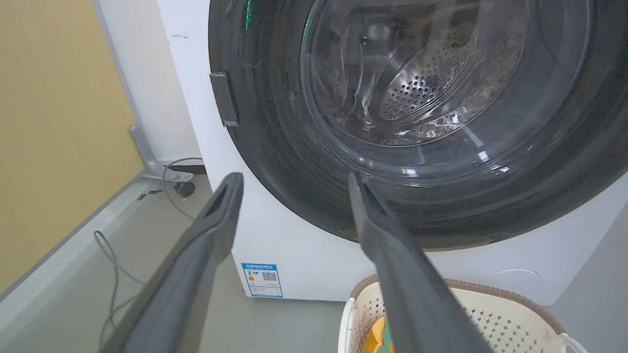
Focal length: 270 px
- Estimate depth: the washing machine door at pixel 271,111.
(1) 17.3 cm
(2) 9.4 cm
(3) 31.9 cm
- 3
- Distance of point 567,86 relative to the washing machine door at pixel 271,111?
(1) 87.8 cm
(2) 34.3 cm
(3) 54.9 cm
- 2
- For point 344,259 and point 226,44, how much farther from the camera is the first?
(1) 21.2 cm
(2) 30.3 cm
- 1
- Which is farther away in this picture, point 238,293 or point 567,86?
(1) point 567,86
(2) point 238,293
- 2
- If I'm looking through this camera, how far away is point 546,162?
(1) 32.2 cm
(2) 16.1 cm
(3) 8.1 cm
- 1
- Give me the depth of point 289,252.
(1) 24.6 cm
(2) 92.7 cm
(3) 47.8 cm
(4) 179.7 cm
- 3
